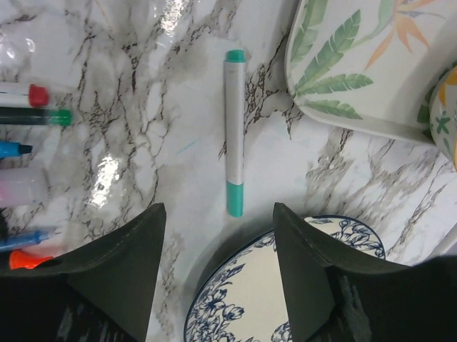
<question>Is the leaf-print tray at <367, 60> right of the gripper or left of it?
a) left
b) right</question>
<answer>b</answer>
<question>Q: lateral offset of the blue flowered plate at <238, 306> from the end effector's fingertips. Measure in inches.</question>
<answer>Right by 0.6 inches.</answer>
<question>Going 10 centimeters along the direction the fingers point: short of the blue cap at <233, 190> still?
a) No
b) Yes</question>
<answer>a</answer>
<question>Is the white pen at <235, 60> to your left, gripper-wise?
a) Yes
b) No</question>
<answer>b</answer>
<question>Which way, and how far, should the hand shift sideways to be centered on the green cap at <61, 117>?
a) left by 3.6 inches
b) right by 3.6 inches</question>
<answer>a</answer>
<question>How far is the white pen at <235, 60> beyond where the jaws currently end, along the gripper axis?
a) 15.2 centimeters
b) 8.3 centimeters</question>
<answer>b</answer>
